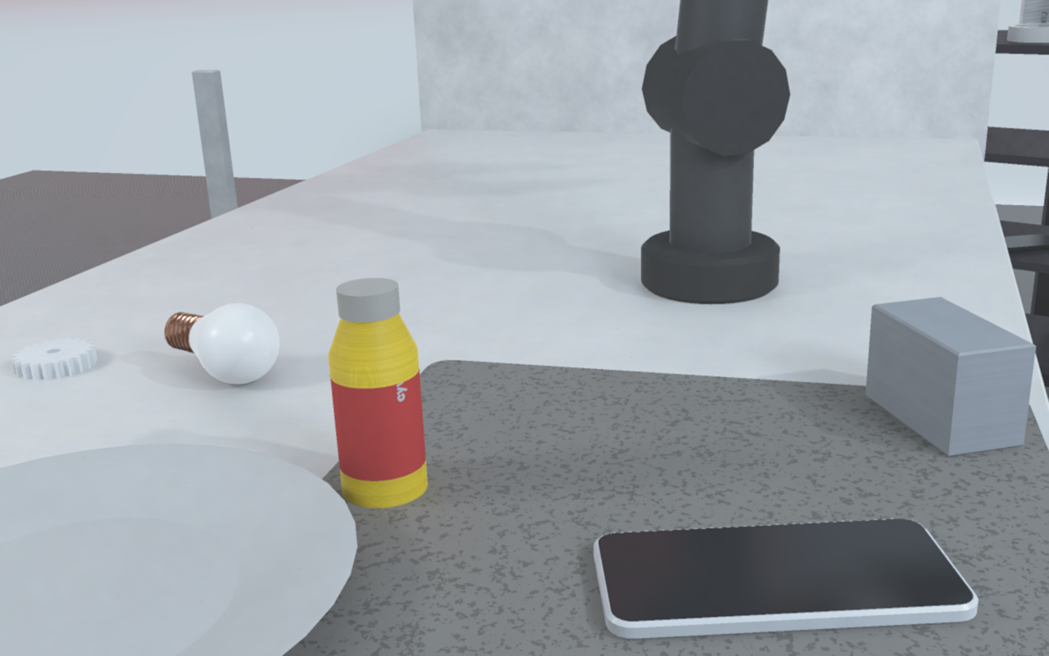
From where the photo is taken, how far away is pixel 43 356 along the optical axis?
0.744 metres

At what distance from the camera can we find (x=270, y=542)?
1.640ft

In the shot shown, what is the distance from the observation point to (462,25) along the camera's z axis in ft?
5.249

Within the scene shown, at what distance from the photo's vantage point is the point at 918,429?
60.0cm

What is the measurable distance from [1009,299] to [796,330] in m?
0.177

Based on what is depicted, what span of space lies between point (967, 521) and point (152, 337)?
570 millimetres

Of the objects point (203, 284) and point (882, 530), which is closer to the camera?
point (882, 530)

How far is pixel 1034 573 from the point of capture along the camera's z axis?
0.470 m

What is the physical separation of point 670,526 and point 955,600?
13.2cm

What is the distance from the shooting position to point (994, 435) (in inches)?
22.70

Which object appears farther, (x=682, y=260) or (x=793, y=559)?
(x=682, y=260)

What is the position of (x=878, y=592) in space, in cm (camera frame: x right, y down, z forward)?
(14.4, 10.8, 44.6)

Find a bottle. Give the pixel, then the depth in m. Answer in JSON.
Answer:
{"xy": [376, 397], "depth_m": 0.526}

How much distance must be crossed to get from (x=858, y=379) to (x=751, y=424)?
0.333 feet

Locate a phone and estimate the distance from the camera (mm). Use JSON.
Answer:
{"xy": [778, 579], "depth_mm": 458}

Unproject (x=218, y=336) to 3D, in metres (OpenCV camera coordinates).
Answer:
(-0.191, 0.005, 0.684)

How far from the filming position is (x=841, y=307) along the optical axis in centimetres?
81.2

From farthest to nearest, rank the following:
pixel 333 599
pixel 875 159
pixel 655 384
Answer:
pixel 875 159 → pixel 655 384 → pixel 333 599

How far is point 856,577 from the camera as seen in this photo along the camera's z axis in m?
0.457
